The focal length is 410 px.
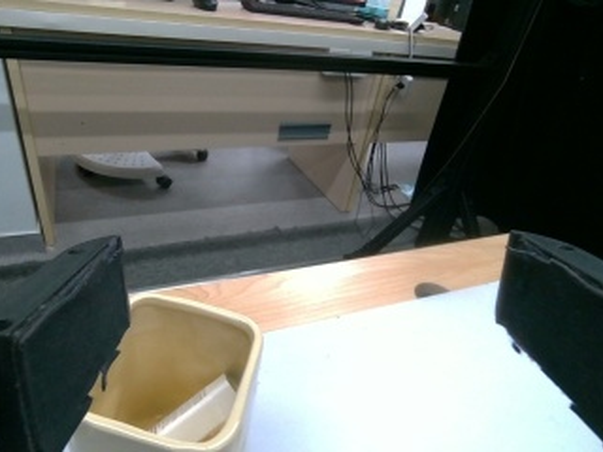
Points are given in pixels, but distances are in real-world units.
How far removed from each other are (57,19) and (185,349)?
41.70 inches

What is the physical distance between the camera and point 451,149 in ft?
4.794

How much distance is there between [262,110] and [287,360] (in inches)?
45.93

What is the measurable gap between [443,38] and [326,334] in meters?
1.442

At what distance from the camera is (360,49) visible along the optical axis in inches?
54.31

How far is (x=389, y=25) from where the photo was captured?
4.949 ft

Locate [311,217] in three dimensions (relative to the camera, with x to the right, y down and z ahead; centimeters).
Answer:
(4.1, -3.7, 178.0)

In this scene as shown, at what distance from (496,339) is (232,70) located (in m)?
1.111

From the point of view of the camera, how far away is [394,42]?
4.680ft

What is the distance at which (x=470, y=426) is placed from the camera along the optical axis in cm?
32.4

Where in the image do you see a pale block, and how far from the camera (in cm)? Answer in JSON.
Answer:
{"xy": [200, 413], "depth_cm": 22.5}

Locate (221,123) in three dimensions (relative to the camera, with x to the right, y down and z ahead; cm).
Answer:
(-27.0, -34.4, 134.8)

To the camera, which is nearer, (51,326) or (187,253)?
(51,326)

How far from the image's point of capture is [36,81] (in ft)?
3.404

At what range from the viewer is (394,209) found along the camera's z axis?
6.443ft

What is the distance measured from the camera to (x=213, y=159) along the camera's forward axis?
207.6cm

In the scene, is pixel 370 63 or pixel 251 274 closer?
pixel 370 63

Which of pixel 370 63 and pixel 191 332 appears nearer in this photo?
pixel 191 332
